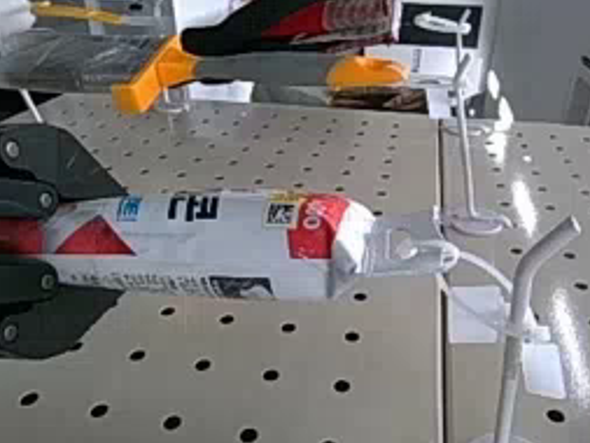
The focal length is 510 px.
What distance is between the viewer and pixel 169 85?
300mm

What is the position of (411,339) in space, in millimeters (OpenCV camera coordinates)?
(52, 52, 219)

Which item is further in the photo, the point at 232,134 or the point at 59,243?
the point at 232,134

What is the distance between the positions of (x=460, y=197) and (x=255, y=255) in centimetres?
26.8

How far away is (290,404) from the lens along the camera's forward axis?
0.628 ft

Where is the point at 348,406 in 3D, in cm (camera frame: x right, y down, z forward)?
(2.1, 7.1, 18.9)

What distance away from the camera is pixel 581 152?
0.40 metres

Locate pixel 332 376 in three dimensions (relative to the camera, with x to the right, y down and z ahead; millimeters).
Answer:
(15, 63, 202)

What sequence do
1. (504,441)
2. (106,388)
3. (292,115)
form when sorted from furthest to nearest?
(292,115)
(106,388)
(504,441)

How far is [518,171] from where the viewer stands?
14.72 inches

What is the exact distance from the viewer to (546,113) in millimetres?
2953

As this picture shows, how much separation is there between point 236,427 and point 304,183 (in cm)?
20.9

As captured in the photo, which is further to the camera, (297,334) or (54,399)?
(297,334)

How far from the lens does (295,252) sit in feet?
0.33

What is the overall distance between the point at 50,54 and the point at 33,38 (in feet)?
0.07

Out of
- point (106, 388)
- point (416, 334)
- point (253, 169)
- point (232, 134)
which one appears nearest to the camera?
point (106, 388)

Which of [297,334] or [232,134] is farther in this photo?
[232,134]

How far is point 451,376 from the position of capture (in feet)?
0.66

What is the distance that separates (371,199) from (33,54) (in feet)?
0.72

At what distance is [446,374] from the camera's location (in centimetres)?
20.1

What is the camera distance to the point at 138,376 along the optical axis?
206 millimetres

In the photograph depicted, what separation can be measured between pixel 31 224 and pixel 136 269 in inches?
1.23

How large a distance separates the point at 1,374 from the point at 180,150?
24.0 cm
